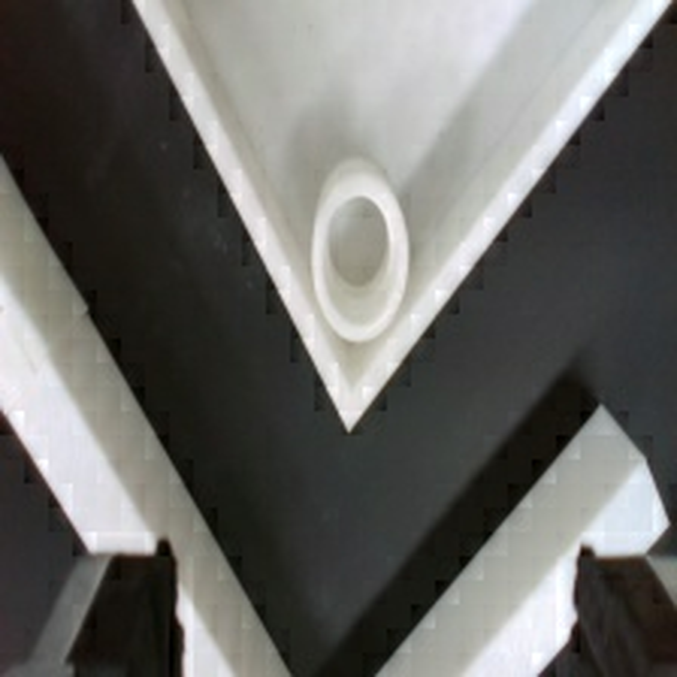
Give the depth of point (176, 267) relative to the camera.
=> Approx. 18.7 centimeters
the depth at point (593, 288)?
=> Approx. 19.6 centimeters
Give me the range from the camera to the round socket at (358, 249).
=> Approx. 18.9 centimeters
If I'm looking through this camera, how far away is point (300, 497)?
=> Approx. 20.6 centimeters
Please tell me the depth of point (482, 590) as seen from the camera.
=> Approx. 20.3 centimeters
